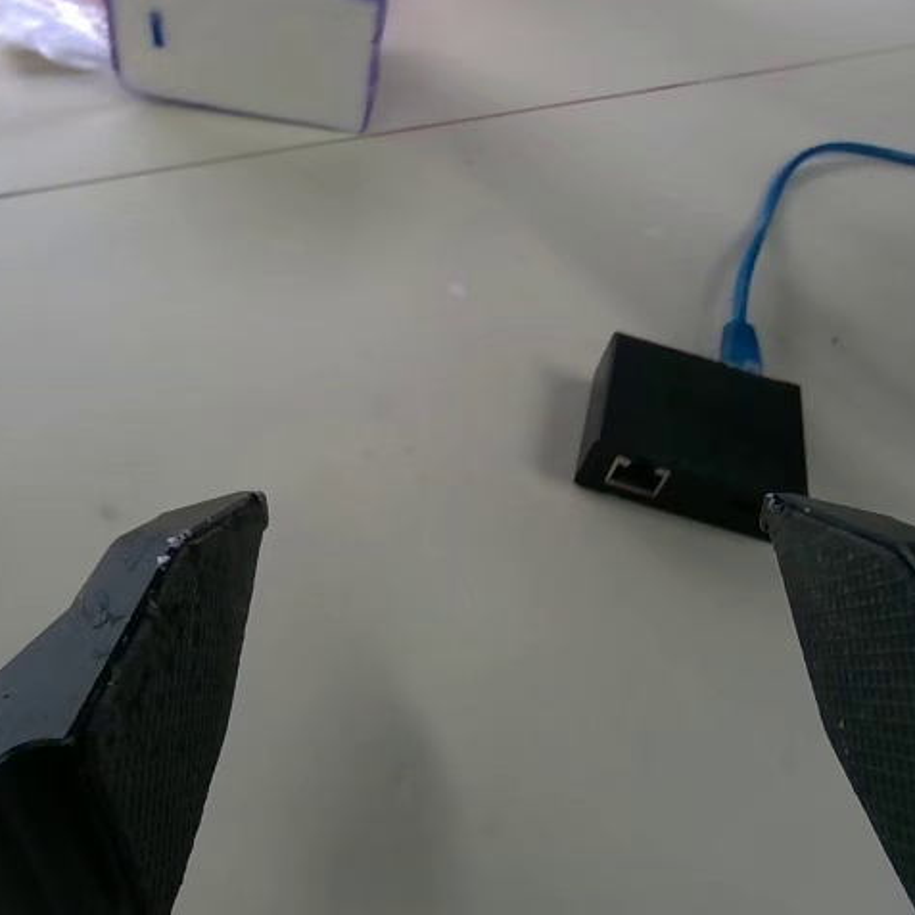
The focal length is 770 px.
What does the small black box measure across? Give it in cm. Format: JSON
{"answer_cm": 5.2}
what depth is the small black box at
Give it in cm. Format: JSON
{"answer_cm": 17.6}
